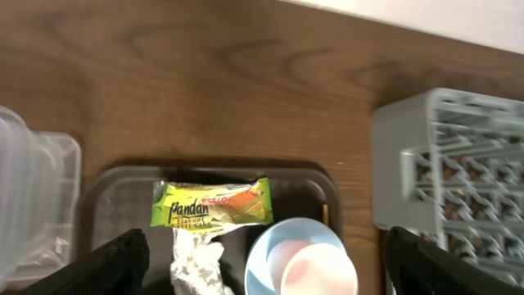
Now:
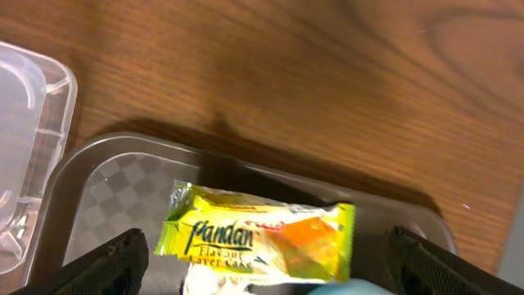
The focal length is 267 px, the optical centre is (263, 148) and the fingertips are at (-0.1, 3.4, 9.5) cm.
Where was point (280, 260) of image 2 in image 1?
[227, 216]
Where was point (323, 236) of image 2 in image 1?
[252, 199]
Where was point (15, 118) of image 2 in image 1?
[45, 177]
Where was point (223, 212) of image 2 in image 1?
[186, 194]
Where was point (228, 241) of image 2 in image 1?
[193, 213]
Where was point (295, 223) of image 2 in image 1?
[233, 196]
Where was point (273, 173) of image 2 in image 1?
[212, 169]
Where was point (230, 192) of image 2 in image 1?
[189, 184]
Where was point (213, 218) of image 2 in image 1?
[181, 199]
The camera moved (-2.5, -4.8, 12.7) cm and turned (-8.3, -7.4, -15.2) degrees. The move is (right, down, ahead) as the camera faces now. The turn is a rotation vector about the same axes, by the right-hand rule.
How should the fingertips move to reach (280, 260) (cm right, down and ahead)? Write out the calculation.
In image 1: (227, 216)
Lens distortion: small
With the camera's turn undone = (227, 216) rotated by (8.3, 7.4, 15.2) degrees = (251, 169)
Disparity in y = 169 - 260 = -91 px
Pixels from centre = 169 - 148 = 21 px
Depth = (focal length × move down - pixels from centre × move ahead) / disparity = (267 × (-4.8) - 21 × 12.7) / (-91) = (-1281.6 - 266.7) / (-91) = -1548.3 / (-91) = 17.0 cm
Right of the camera = (x - centre x) × depth / focal length = (280 - 263) × 17.0 / 267 = 1.1 cm
Down from the camera = (y - centre y) × depth / focal length = (260 - 148) × 17.0 / 267 = 7.1 cm
From the fingertips = (right, down, depth) - fingertips = (1.1, 7.1, 17.0) - (-0.1, 3.4, 9.5) = (1.2, 3.7, 7.5) cm
Would closing now pinch that exact spot? no
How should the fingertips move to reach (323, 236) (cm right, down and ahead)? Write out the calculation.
In image 1: (252, 199)
Lens distortion: small
With the camera's turn undone = (252, 199) rotated by (8.3, 7.4, 15.2) degrees = (278, 160)
Disparity in y = 160 - 236 = -76 px
Pixels from centre = 160 - 148 = 12 px
Depth = (focal length × move down - pixels from centre × move ahead) / disparity = (267 × (-4.8) - 12 × 12.7) / (-76) = (-1281.6 - 152.4) / (-76) = -1434 / (-76) = 18.9 cm
Right of the camera = (x - centre x) × depth / focal length = (323 - 263) × 18.9 / 267 = 4.2 cm
Down from the camera = (y - centre y) × depth / focal length = (236 - 148) × 18.9 / 267 = 6.2 cm
From the fingertips = (right, down, depth) - fingertips = (4.2, 6.2, 18.9) - (-0.1, 3.4, 9.5) = (4.3, 2.8, 9.4) cm
Would closing now pinch that exact spot? no
